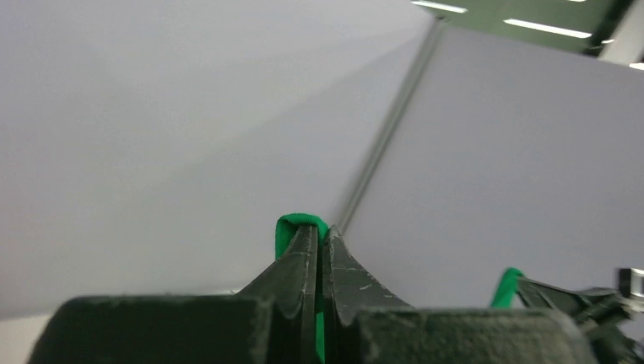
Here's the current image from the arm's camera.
* **sensor-to-spot at pixel (121, 125) distance:** 69 cm
* **the spot at pixel (206, 112) distance from viewpoint:** 78 cm
* **the spot at pixel (542, 25) depth value:** 224 cm
* **the spot at pixel (527, 11) vs the spot at pixel (365, 45) farther:** the spot at pixel (527, 11)
